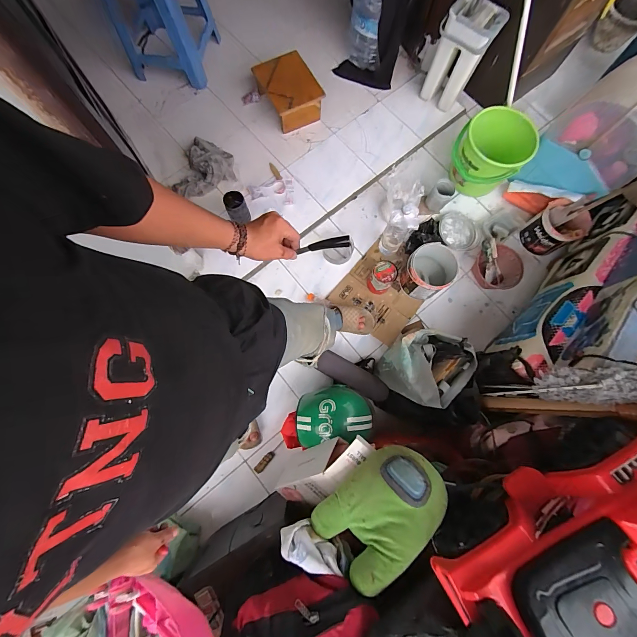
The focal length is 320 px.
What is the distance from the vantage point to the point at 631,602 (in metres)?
0.54

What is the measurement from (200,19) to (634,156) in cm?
207.0

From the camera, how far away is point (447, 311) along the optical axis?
1.36 meters

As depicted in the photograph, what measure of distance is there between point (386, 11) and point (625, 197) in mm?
1251

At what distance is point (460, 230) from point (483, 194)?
10.29 inches

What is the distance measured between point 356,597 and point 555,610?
14.14 inches

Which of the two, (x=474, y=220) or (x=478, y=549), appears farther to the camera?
(x=474, y=220)

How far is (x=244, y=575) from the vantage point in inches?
30.54

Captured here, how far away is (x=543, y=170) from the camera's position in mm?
1352

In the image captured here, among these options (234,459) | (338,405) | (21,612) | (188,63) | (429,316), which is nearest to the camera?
(21,612)

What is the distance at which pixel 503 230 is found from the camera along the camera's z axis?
141.4 centimetres

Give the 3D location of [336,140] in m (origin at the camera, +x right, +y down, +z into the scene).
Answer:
(0.088, -0.847, 1.501)

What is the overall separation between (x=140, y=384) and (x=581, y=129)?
1.73 meters

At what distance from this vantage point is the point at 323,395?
1.09 metres

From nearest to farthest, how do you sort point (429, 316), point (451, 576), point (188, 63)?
point (451, 576) → point (429, 316) → point (188, 63)

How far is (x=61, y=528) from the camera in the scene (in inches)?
7.25

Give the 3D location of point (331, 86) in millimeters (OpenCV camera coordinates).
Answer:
(68, -1241, 1687)

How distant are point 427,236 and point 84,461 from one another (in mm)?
1386

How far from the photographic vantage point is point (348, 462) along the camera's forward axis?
85.0cm

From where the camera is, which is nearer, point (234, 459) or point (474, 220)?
point (234, 459)

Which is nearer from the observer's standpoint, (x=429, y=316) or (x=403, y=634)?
(x=403, y=634)

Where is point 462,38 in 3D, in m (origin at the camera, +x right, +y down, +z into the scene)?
(0.592, -1.155, 1.300)

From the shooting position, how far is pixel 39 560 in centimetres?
17.9
